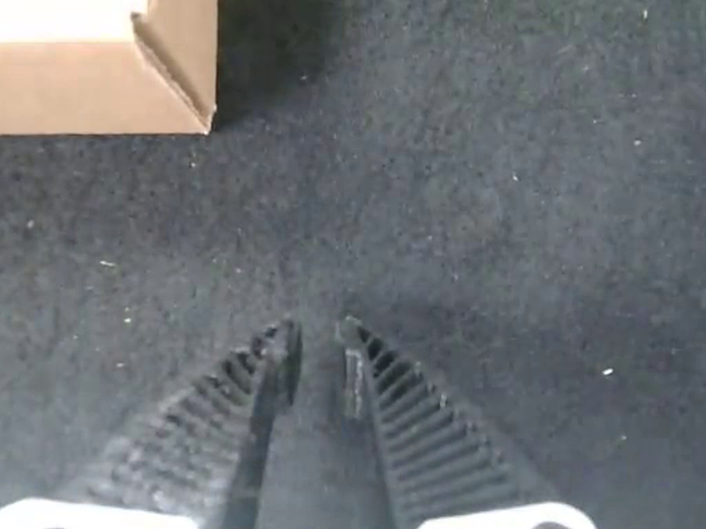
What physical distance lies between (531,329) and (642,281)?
28 mm

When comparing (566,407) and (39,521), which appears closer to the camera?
(39,521)

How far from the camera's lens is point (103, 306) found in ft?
0.474

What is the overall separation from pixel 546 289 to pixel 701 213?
0.040 m

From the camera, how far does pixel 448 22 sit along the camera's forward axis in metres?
0.147

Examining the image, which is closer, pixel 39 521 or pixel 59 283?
pixel 39 521

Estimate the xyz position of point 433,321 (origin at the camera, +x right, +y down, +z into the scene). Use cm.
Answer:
(1.9, 1.3, 14.4)

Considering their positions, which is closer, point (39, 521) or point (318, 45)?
point (39, 521)

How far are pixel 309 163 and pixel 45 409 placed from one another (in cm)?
8.2

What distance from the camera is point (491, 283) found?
0.472 feet

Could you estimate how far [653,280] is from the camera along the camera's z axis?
143mm

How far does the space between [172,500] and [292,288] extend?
0.221 feet

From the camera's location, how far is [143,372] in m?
0.144

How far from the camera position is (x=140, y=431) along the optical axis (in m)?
0.094

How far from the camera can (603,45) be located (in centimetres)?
14.6

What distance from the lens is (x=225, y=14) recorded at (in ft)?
0.482

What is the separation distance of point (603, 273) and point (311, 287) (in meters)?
0.067

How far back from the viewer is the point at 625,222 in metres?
0.144

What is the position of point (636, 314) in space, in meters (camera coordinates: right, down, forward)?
(0.065, 0.011, 0.143)

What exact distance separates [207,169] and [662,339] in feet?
0.367

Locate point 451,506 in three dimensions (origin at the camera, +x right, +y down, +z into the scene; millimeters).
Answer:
(13, 32, 85)
